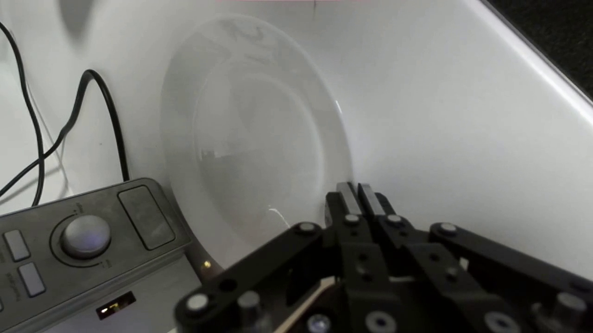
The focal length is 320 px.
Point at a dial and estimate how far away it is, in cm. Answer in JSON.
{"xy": [86, 237], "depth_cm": 23.6}
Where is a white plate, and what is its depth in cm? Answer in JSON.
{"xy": [259, 139], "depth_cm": 22.5}
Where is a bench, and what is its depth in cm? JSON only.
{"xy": [439, 115], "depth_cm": 14.7}
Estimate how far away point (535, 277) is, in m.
0.09
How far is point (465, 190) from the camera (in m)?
0.15
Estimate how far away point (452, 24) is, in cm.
13.5
